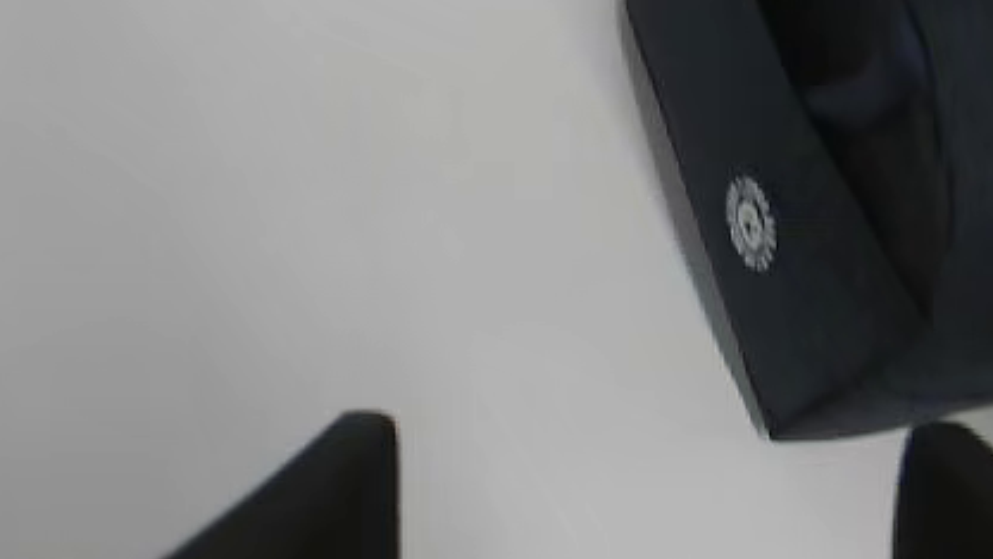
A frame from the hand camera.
Estimate the distance between the camera and the bag fabric seen at column 944, row 58. Use millimeters. 310 mm
In the left-right direction, how far is the bag fabric seen at column 944, row 58 from the fingers? Use millimeters. 79 mm to the right
